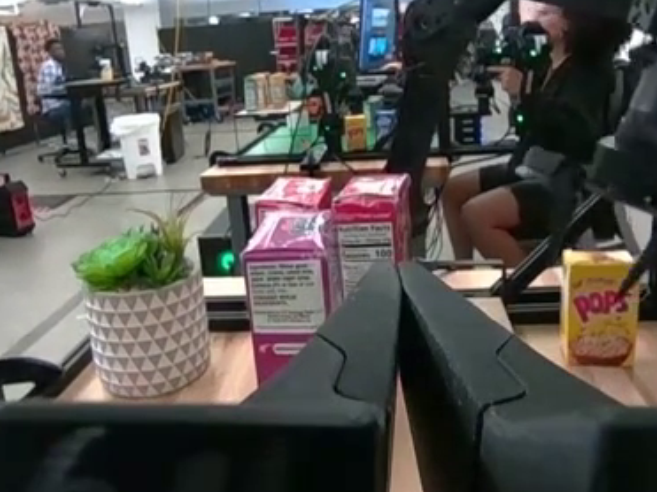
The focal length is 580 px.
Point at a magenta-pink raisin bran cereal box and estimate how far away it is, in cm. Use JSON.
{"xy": [293, 271], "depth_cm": 28.5}
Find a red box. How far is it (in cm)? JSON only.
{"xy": [296, 193], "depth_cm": 39.3}
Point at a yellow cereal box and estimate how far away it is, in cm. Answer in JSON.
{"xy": [599, 312], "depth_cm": 62.1}
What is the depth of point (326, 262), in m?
0.288
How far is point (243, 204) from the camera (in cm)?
190.0
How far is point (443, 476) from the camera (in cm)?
7.3
